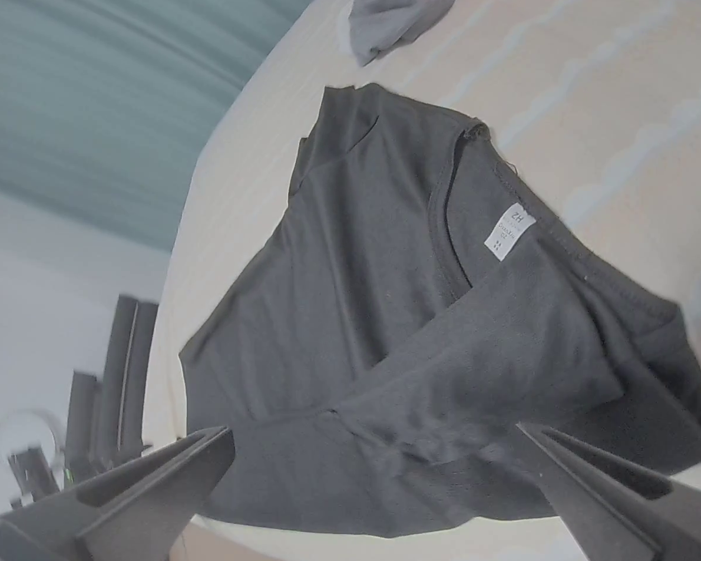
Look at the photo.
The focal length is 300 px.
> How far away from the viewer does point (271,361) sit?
310 millimetres
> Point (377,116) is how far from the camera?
283 millimetres
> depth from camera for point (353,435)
199 millimetres
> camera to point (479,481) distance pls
129 millimetres
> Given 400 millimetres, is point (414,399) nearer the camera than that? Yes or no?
Yes
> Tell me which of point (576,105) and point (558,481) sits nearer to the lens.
Point (558,481)
